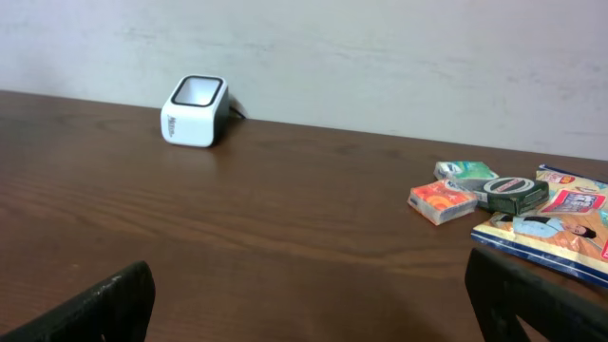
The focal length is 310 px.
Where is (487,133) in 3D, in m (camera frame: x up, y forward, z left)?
(0.069, 0.584, -0.356)

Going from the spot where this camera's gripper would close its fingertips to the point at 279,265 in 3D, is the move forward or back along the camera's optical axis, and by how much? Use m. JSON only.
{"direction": "forward", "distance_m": 0.218}

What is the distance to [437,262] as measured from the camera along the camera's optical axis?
0.328 m

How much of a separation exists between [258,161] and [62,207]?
0.258 metres

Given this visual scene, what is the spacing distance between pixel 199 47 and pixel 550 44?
600 millimetres

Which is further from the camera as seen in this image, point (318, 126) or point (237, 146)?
point (318, 126)

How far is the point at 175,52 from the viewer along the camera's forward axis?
0.579 m

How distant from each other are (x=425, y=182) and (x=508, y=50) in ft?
0.895

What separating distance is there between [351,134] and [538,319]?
54.8cm

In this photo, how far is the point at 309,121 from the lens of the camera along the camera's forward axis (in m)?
0.615

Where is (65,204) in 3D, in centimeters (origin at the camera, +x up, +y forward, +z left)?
(-4.2, 37.1, 28.7)

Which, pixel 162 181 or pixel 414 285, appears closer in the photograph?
pixel 414 285

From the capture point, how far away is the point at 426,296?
0.952 ft

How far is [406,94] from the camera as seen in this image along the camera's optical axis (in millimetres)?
566

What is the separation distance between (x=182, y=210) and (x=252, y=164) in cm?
13.6

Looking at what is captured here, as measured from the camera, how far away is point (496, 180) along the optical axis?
421 millimetres

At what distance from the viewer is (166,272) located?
0.970 ft

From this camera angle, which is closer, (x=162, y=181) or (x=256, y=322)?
(x=256, y=322)

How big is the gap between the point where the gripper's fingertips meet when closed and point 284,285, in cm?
21.1

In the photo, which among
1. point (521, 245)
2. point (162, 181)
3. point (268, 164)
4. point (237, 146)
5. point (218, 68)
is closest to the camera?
point (521, 245)

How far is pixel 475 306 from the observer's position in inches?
3.49

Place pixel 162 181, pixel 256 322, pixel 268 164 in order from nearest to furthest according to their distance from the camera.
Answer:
1. pixel 256 322
2. pixel 162 181
3. pixel 268 164

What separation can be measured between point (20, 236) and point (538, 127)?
0.791 m

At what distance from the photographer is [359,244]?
1.131ft

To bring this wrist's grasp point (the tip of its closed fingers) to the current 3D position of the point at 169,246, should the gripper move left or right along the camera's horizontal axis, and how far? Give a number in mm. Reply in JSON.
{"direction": "left", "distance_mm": 139}

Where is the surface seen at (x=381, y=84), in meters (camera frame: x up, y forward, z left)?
(0.157, 0.562, -0.146)

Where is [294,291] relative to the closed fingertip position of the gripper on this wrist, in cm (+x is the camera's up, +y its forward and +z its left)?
(-7.8, 19.2, 0.6)
